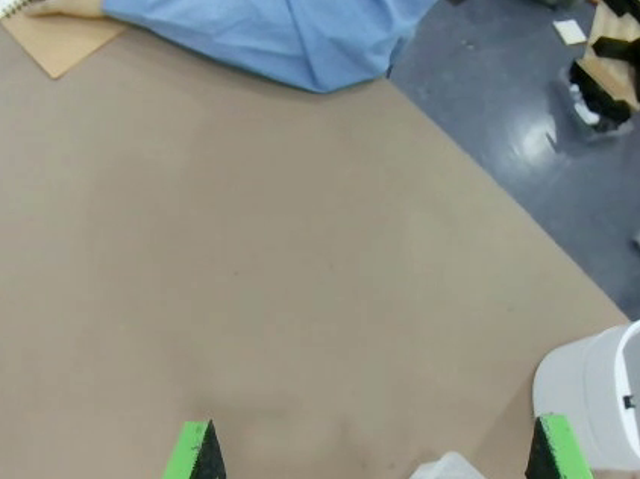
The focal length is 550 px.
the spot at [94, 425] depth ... 17 inches
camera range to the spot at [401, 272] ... 21 inches
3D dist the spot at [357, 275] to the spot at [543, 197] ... 53 inches
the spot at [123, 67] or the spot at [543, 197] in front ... the spot at [123, 67]
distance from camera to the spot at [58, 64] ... 22 inches
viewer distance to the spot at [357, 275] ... 21 inches
